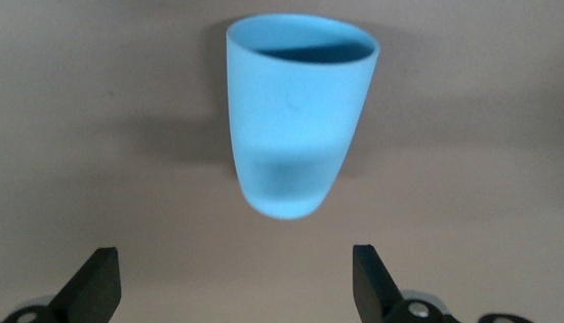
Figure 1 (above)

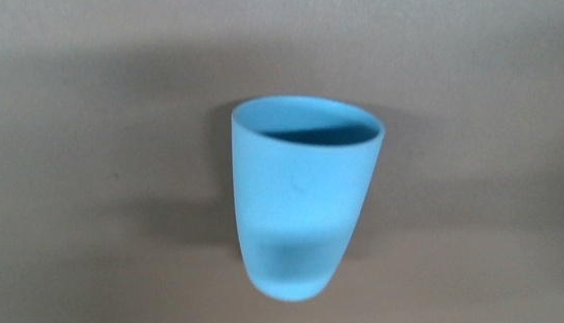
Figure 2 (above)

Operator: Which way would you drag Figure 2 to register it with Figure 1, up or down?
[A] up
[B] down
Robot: A
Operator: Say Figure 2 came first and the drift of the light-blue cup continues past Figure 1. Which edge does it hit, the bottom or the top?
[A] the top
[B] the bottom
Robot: A
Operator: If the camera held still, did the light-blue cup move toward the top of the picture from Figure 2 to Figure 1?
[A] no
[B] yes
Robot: B
